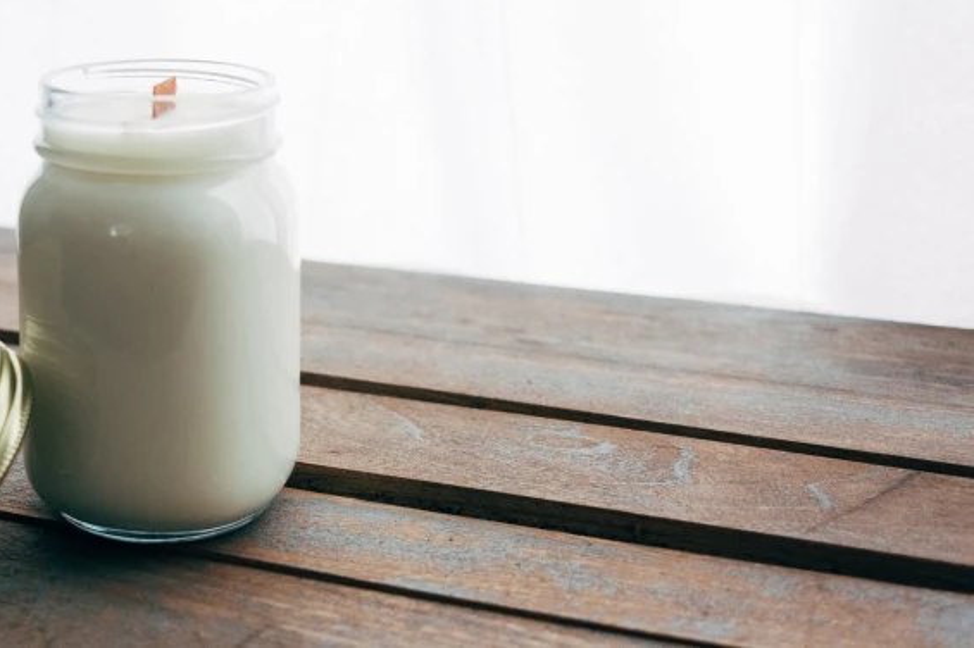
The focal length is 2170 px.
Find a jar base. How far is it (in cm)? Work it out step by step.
Pixel: (159, 536)
Endpoints: (69, 524), (264, 512)
Span in the image = sqrt((264 - 69)^2 + (524 - 512)^2) = 195 px
True span: about 5.6 cm
Distance from the camera = focal length * true span / span in the image = 2170 * 5.6 / 195 = 62.3 cm
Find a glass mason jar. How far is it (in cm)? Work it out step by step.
Pixel: (161, 302)
Endpoints: (157, 61), (164, 540)
Span in the image = sqrt((164 - 157)^2 + (540 - 61)^2) = 479 px
True span: about 13.5 cm
Distance from the camera = focal length * true span / span in the image = 2170 * 13.5 / 479 = 61.2 cm
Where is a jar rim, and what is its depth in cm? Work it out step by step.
Pixel: (157, 116)
Endpoints: (38, 116), (273, 112)
Span in the image = sqrt((273 - 38)^2 + (116 - 112)^2) = 235 px
True span: about 6.6 cm
Distance from the camera = focal length * true span / span in the image = 2170 * 6.6 / 235 = 60.9 cm
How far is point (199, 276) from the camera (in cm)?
59.8
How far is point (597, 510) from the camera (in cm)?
63.9
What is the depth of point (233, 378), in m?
0.611
